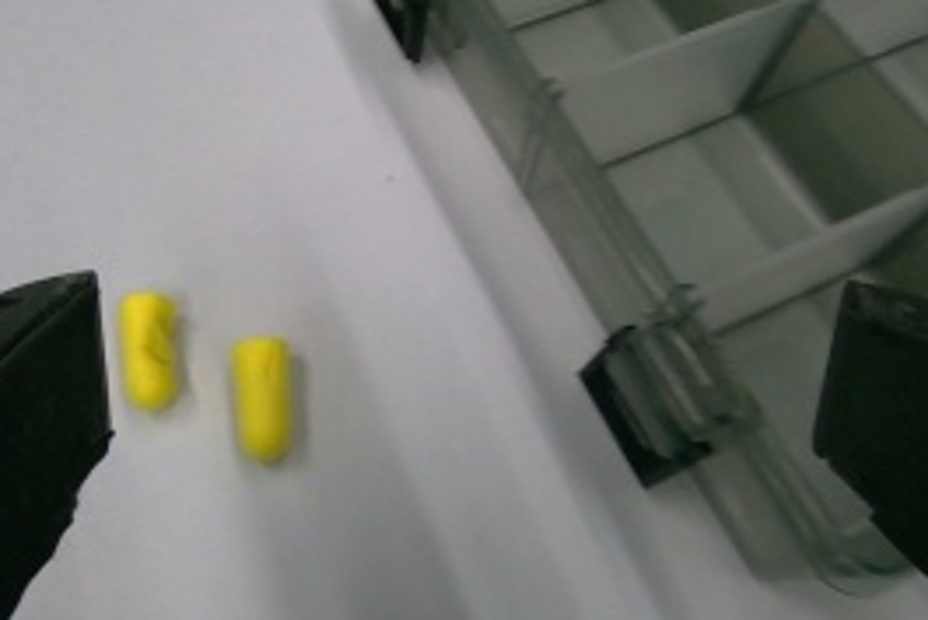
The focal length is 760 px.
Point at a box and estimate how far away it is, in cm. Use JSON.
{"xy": [765, 124], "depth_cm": 18.6}
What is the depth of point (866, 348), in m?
0.080
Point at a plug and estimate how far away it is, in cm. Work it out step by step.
Location: (152, 348)
Opposite edges: (146, 291), (152, 410)
Size in pixels = √((152 − 146)² + (410 − 291)²) = 119 px
Actual size ≈ 2.5 cm
Depth = focal length × actual size / size in pixels = 760 × 2.5 / 119 = 16.0 cm
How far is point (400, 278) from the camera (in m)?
0.179
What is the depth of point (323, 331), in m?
0.173
